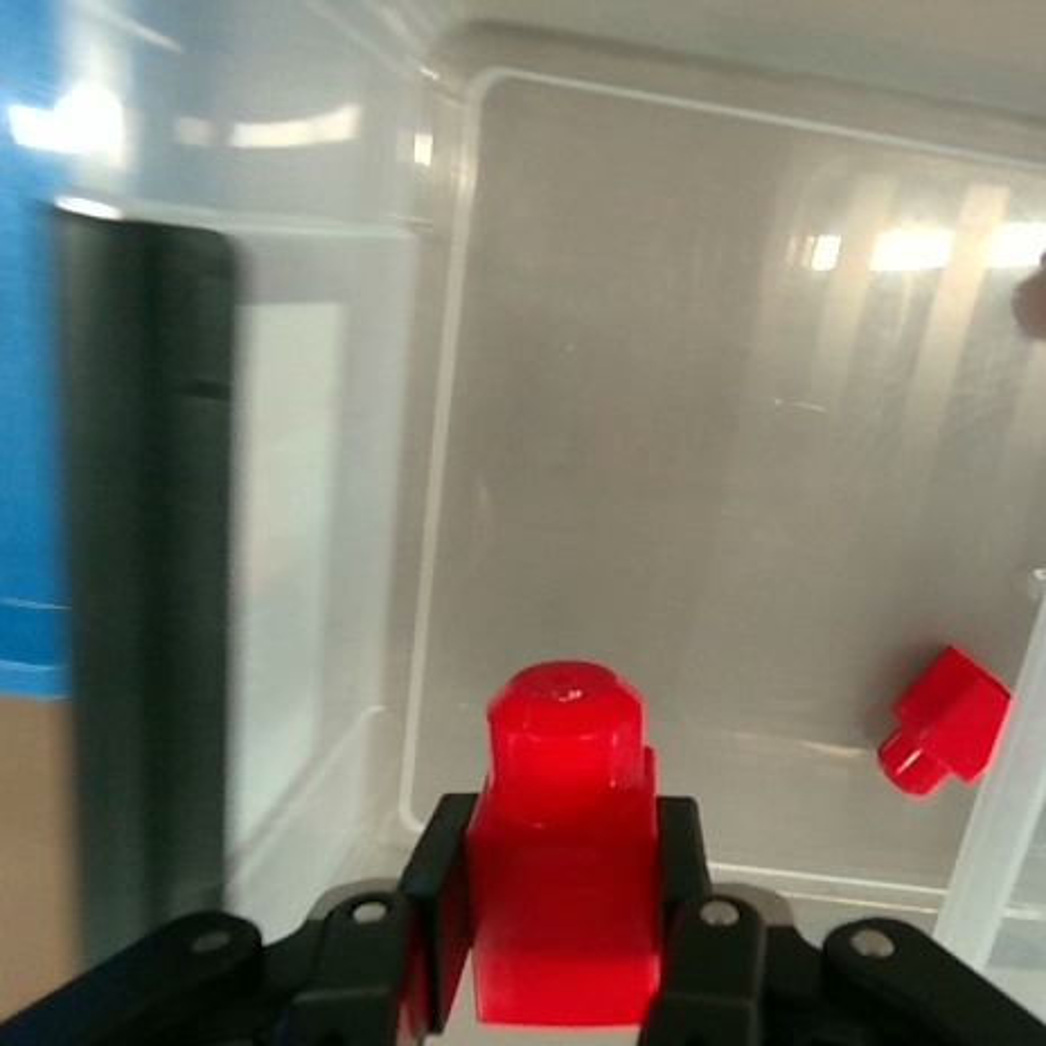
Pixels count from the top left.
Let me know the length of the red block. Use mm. 60 mm.
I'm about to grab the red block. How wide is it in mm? 30 mm.
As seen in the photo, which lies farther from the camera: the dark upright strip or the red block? The dark upright strip.
